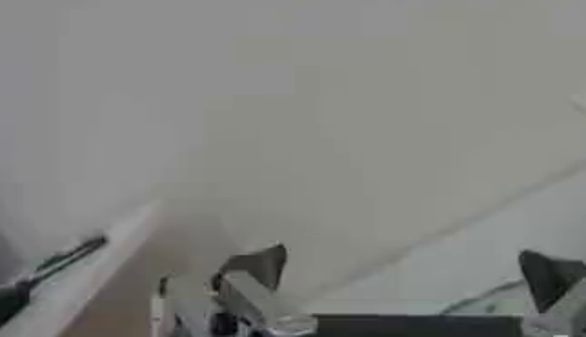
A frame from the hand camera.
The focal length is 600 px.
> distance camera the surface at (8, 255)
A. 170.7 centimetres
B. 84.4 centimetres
B.
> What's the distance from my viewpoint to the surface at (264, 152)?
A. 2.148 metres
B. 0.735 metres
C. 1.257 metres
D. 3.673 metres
B.
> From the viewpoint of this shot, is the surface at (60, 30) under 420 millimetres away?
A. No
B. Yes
A.
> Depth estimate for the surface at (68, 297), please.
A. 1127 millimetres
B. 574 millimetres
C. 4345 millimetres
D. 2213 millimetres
B.
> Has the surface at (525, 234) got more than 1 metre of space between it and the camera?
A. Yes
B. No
B.
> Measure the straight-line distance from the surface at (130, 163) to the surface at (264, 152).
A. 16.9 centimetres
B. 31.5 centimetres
A.
